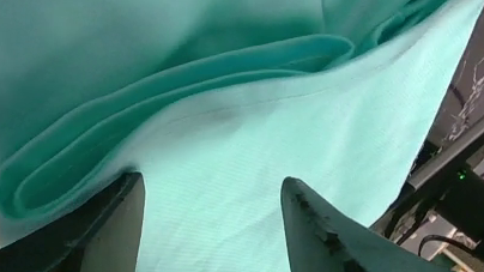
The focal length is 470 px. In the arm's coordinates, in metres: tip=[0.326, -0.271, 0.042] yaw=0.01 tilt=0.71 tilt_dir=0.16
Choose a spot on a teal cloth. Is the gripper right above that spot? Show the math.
Teal cloth: pixel (229, 14)
Where the gripper would land: (183, 159)
Offset right in the image ≈ 0.023 m
Offset up in the image ≈ 0.044 m
Image right, in the arm's axes = (cos(yaw), sin(yaw)) = (cos(0.01), sin(0.01)) = (1.000, 0.010)
Image up, in the arm's axes = (-sin(yaw), cos(yaw)) = (-0.010, 1.000)
Move = offset right × image right + offset up × image up = 0.023 × (1.000, 0.010) + 0.044 × (-0.010, 1.000) = (0.023, 0.044) m
Target = tip + move = (0.326, -0.271) + (0.023, 0.044) = (0.349, -0.227) m
Length of the move = √(0.023² + 0.044²) = 0.050 m
Lined up (within 0.02 m)? 0.050 ≥ 0.02, so no
